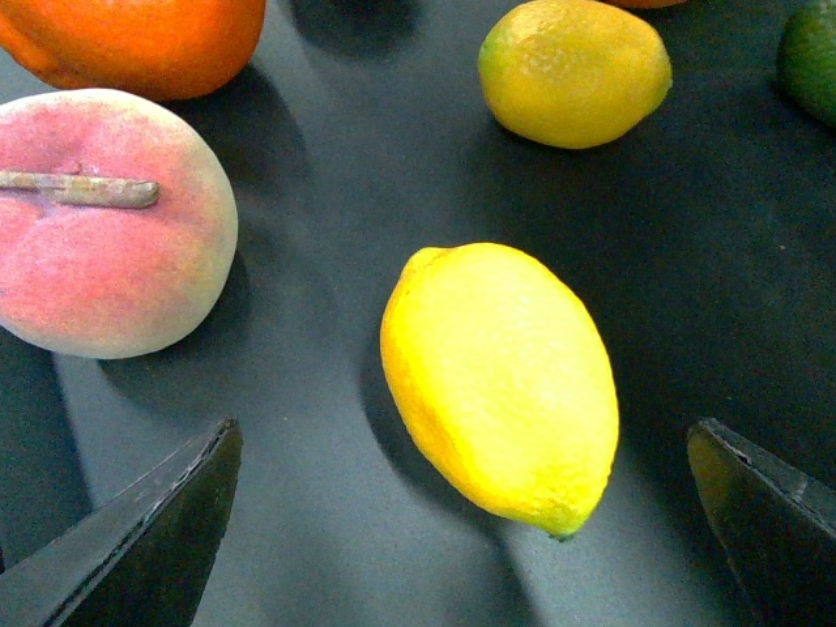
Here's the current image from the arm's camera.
forward reach from the jaw tips to the lemon at (498, 371) - 0.035 m
hand lateral shift for the lemon at (498, 371) - 0.013 m to the right
the orange at (149, 48) up/down from approach axis (gripper frame) - 0.062 m up
